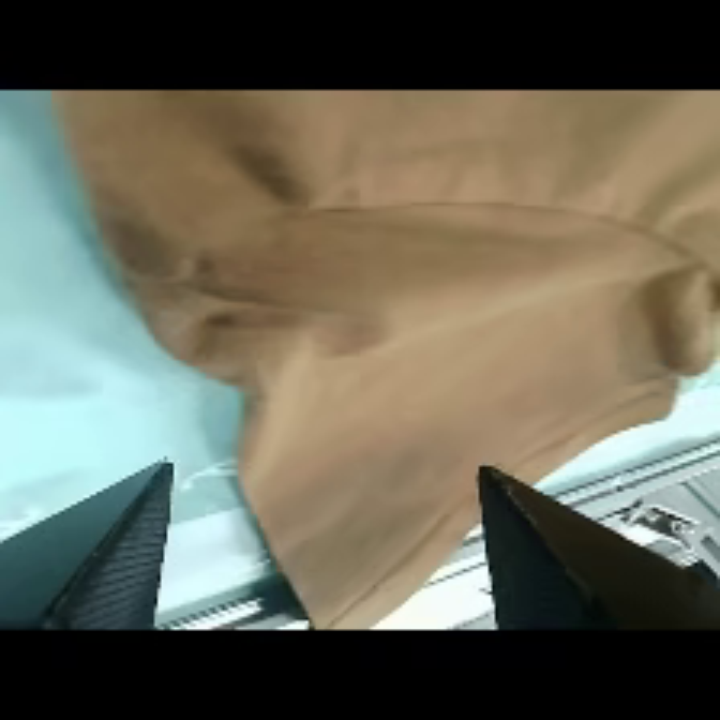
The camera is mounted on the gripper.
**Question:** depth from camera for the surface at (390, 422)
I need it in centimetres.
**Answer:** From where the picture was taken, the surface at (390, 422) is about 25.7 cm away.

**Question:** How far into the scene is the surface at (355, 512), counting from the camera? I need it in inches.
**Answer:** Measured from the camera, the surface at (355, 512) is 11.4 in away.

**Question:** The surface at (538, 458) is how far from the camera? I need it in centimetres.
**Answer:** From the lens, the surface at (538, 458) is about 34.3 cm away.

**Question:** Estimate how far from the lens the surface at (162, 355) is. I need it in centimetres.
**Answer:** Along the camera's viewing axis, the surface at (162, 355) is 18.3 cm out.

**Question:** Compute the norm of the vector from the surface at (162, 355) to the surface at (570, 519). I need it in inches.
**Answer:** The estimated distance from the surface at (570, 519) to the surface at (162, 355) is 4.5 in.

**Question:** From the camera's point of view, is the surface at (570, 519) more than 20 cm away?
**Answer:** no

